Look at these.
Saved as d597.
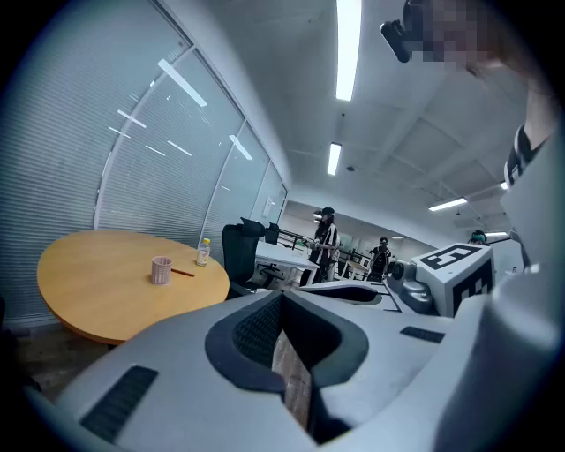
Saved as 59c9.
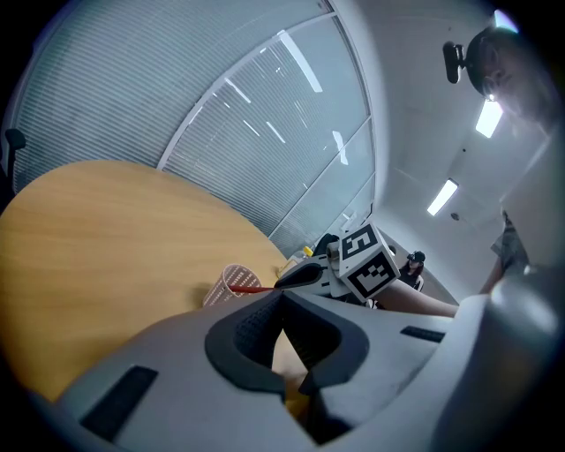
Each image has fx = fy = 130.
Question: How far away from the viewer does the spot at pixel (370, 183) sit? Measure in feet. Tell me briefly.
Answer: 6.6 feet.

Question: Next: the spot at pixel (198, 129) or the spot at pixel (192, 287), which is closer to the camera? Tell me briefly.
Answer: The spot at pixel (192, 287) is nearer the lens.

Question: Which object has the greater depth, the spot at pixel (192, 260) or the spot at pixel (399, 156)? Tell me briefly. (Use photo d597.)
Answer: Looks like the spot at pixel (399, 156).

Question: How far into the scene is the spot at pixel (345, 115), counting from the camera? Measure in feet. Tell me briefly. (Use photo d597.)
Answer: Looks like 6.4 feet.

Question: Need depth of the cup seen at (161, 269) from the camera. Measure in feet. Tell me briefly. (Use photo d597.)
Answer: 1.3 feet.

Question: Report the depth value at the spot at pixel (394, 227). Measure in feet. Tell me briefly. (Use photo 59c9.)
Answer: Looks like 9.6 feet.

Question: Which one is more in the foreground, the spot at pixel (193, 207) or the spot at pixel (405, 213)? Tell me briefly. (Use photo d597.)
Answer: The spot at pixel (193, 207), by the look of it.

